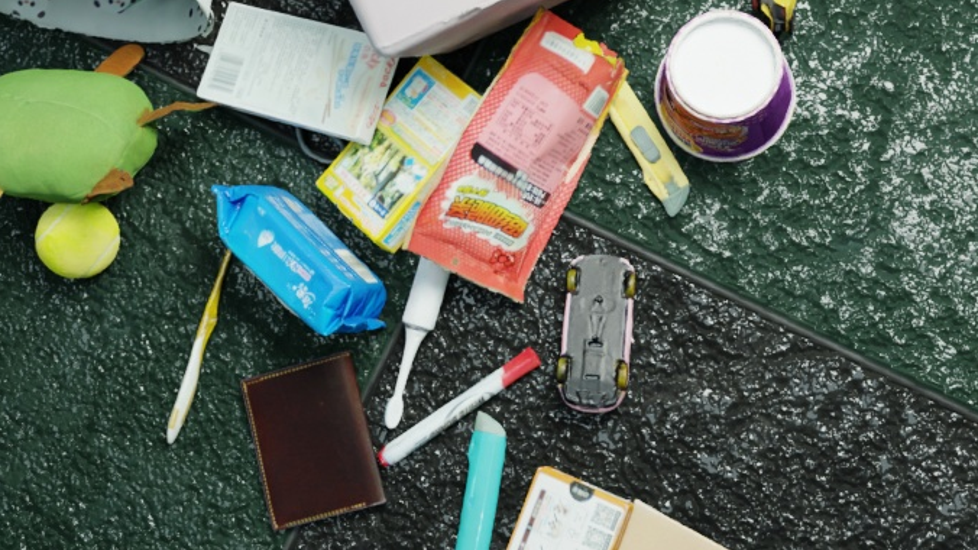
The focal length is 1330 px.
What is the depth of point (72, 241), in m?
1.038
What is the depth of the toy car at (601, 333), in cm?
101.4
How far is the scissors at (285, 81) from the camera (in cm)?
109.8
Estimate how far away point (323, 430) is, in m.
1.030
